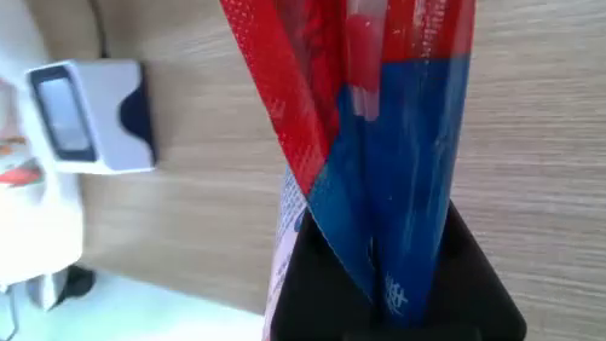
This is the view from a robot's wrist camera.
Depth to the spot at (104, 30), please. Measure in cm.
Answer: ~40.8 centimetres
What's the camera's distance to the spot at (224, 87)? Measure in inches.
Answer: ~12.7 inches
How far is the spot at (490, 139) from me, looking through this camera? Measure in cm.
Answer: ~20.8 centimetres
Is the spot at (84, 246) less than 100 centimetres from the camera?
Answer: yes
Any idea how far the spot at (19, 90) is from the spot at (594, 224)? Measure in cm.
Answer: ~53.8 centimetres
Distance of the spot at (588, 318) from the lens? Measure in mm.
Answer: ~194 millimetres
